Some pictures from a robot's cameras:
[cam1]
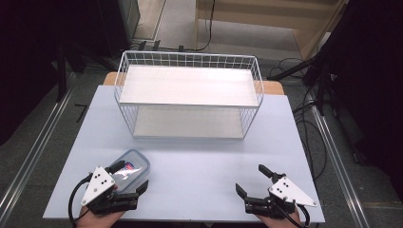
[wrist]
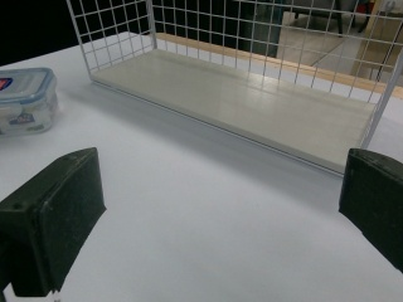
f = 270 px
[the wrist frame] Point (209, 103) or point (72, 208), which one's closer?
Point (72, 208).
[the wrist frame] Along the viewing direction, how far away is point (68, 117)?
36.3 cm.
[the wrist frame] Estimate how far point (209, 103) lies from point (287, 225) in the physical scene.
19.2 cm.
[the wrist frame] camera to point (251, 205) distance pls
24.0 cm.
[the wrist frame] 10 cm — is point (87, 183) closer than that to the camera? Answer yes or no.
Yes.
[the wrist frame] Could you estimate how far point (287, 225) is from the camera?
22.2 cm.
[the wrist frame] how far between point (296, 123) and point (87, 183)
27.7 cm.
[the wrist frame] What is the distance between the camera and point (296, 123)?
31.6 cm.
